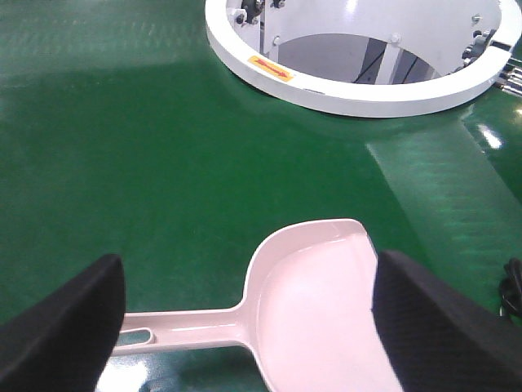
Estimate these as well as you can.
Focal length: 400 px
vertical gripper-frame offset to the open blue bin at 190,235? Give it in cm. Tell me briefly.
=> This photo doesn't show any open blue bin.
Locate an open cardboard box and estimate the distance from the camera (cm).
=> I can't see the open cardboard box here.
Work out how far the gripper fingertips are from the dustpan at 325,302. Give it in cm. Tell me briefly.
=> The fingertips are 32.5 centimetres from the dustpan at 325,302.
